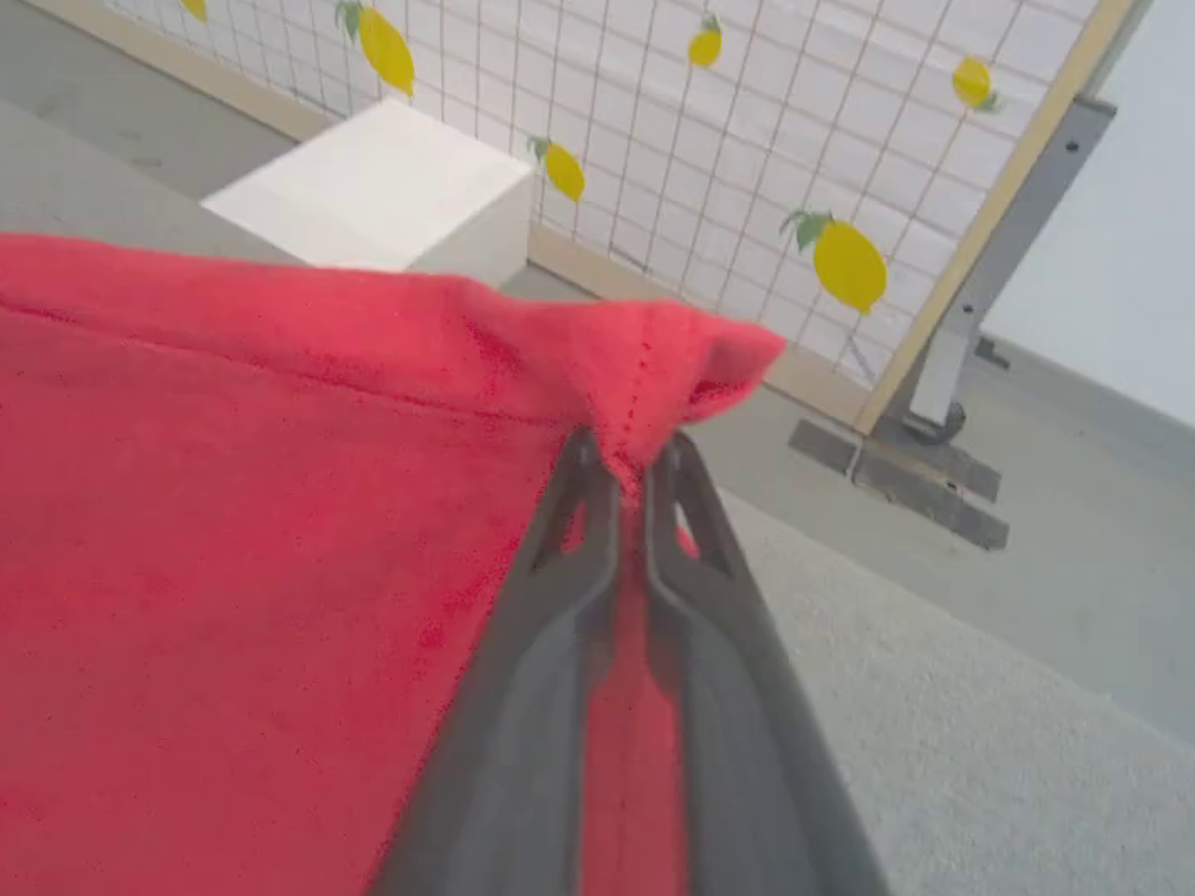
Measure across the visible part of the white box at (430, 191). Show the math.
Actual size ≈ 30.9 cm
Opposite edges: (254, 172), (531, 203)
Size in pixels = sqrt((531 - 254)^2 + (203 - 172)^2) = 279 px
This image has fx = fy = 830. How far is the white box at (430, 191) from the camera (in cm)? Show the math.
Depth = focal length * actual size / size in pixels = 830 * 30.9 / 279 = 91.9 cm
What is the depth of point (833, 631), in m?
0.39
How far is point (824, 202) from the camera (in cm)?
80.8
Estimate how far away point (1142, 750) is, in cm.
37.7
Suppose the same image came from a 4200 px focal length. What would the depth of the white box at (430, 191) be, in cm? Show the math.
Depth = focal length * actual size / size in pixels = 4200 * 30.9 / 279 = 465.2 cm
